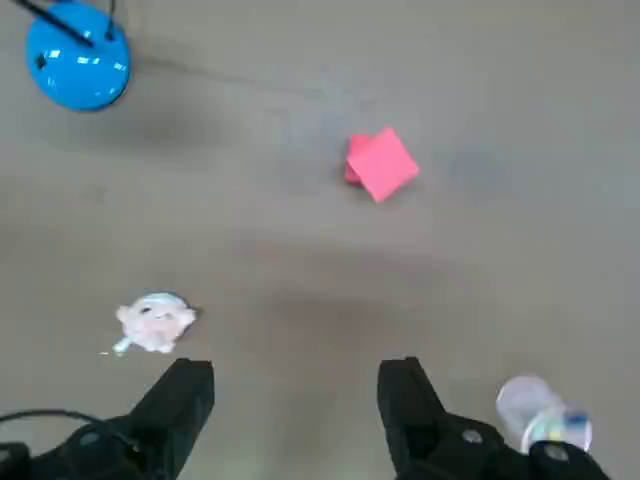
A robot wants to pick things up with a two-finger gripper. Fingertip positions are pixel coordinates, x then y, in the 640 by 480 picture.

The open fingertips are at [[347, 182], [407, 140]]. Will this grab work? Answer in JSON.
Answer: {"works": true}

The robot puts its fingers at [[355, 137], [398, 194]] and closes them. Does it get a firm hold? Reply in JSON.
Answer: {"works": true}

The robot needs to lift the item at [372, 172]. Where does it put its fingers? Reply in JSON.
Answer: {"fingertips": [[351, 185], [407, 144]]}

